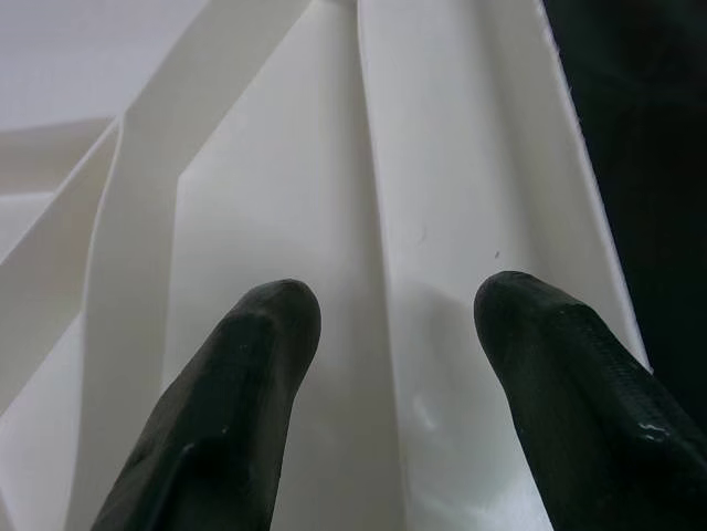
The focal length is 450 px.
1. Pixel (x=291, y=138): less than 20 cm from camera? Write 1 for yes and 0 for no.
1
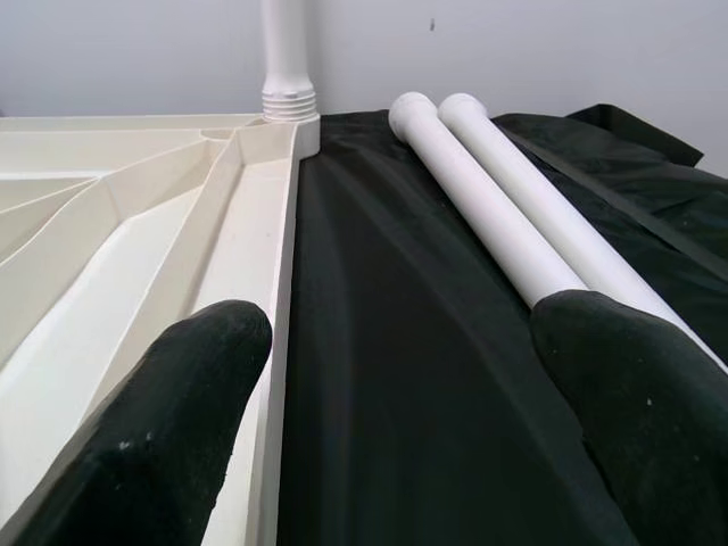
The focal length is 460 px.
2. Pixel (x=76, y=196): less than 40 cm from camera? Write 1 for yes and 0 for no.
1
